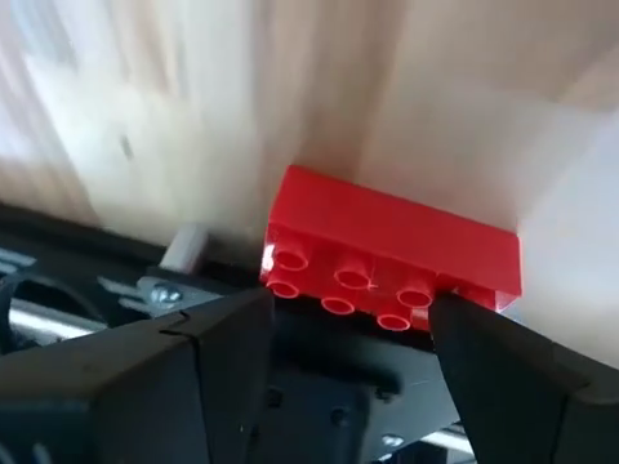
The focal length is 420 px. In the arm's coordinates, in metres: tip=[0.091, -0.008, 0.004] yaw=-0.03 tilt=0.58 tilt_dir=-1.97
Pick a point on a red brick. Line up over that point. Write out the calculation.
Red brick: at (393, 262)
Spot straight below the gripper: (353, 304)
Gap right in the image ≈ 0.007 m
Gap up in the image ≈ 0.018 m
Image right, in the arm's axes = (cos(yaw), sin(yaw)) = (cos(-0.03), sin(-0.03)) = (1.000, -0.030)
Image up, in the arm's axes = (-sin(yaw), cos(yaw)) = (0.030, 1.000)
Move = gap right * image right + gap up * image up = 0.007 * (1.000, -0.030) + 0.018 * (0.030, 1.000) = (0.008, 0.018) m
New position = tip + move = (0.091, -0.008) + (0.008, 0.018) = (0.099, 0.010) m
Length of the move = sqrt(0.008^2 + 0.018^2) = 0.01970 m
Already lined up (within 0.02 m)? 0.01970 < 0.02, so yes
